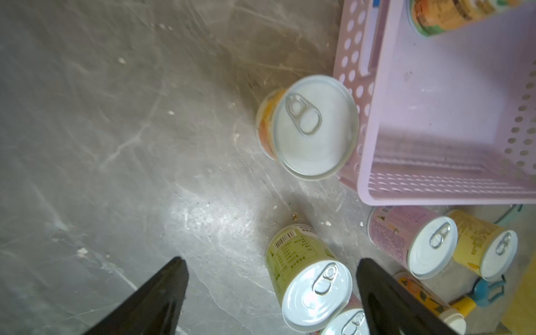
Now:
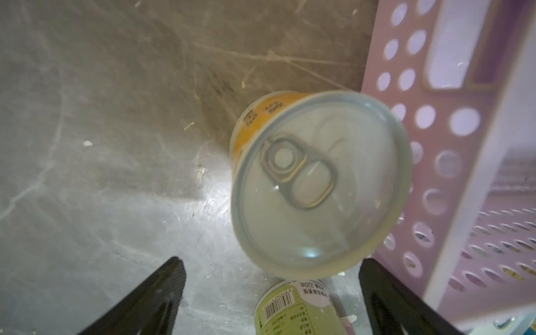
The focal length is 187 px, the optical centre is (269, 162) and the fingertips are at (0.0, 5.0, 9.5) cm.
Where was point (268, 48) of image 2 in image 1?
[280, 62]
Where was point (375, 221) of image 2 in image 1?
[343, 146]
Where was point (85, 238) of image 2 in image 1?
[157, 179]
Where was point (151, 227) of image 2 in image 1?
[201, 174]
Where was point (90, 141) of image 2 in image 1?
[173, 111]
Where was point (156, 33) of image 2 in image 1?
[219, 51]
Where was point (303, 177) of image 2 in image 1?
[305, 118]
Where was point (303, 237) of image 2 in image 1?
[305, 152]
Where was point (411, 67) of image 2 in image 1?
[353, 69]
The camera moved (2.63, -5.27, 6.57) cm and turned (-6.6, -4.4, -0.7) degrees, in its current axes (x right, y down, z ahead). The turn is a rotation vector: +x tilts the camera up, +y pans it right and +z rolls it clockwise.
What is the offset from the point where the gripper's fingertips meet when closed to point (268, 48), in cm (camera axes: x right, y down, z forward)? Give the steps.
In image 1: (280, 62)
Lens distortion: small
Corrected for the turn = (280, 62) rotated by (6.6, 4.4, 0.7) degrees = (297, 32)
Shift in x = 297 - 268 = 29 px
Pixels from centre = 297 - 269 = 28 px
Depth = (focal length * move right - pixels from centre * move ahead) / shift = (187 * 2.63 - 28 * 6.57) / 29 = (491.81 - 183.96) / 29 = 307.85 / 29 = 10.6 cm
Right of the camera ~ 0.0 cm
Down from the camera ~ -6.0 cm
Offset = (right, down, depth) - fingertips = (0.0, -6.0, 10.6) - (0.0, 5.0, 9.5) = (0.0, -11.0, 1.1) cm
Is that point where the fingertips would close? no
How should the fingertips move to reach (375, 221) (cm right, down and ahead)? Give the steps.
In image 1: (343, 146)
Lens distortion: small
Corrected for the turn = (343, 146) rotated by (6.6, 4.4, 0.7) degrees = (362, 124)
Shift in y = 124 - 221 = -97 px
Pixels from centre = 124 - 162 = -38 px
Depth = (focal length * move down - pixels from centre * move ahead) / shift = (187 * (-5.27) - (-38) * 6.57) / (-97) = (-985.49 - (-249.66)) / (-97) = -735.83 / (-97) = 7.6 cm
Right of the camera ~ 4.3 cm
Down from the camera ~ 2.2 cm
Offset = (right, down, depth) - fingertips = (4.3, 2.2, 7.6) - (0.0, 5.0, 9.5) = (4.3, -2.8, -1.9) cm
Is that point where the fingertips would close? no
